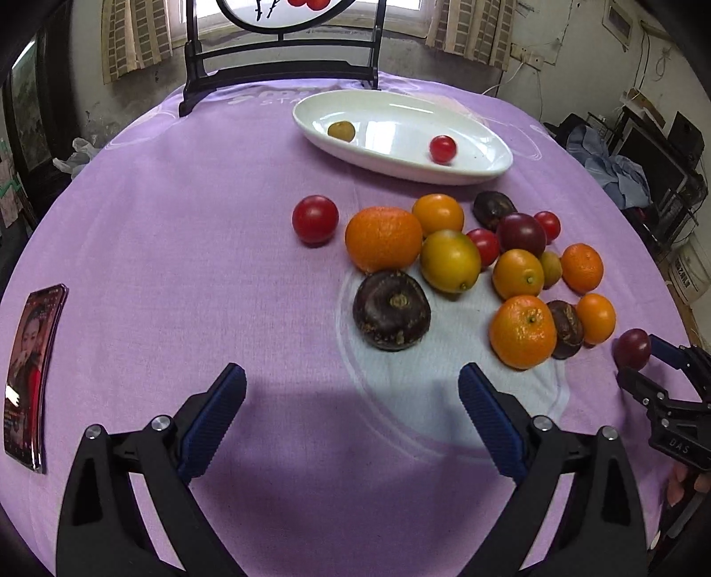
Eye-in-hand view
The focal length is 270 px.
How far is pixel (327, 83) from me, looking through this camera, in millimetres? Around 410 millimetres.
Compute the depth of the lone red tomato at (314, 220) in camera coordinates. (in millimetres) It's about 165 millimetres away.
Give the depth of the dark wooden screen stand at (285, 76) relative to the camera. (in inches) Roughly 14.8 inches from the viewpoint.
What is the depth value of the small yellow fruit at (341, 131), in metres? Roughly 0.232 metres from the viewpoint.
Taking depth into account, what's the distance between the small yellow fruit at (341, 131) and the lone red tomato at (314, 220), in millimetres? Best guess: 130 millimetres.
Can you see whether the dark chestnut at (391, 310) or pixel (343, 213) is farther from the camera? Pixel (343, 213), by depth.
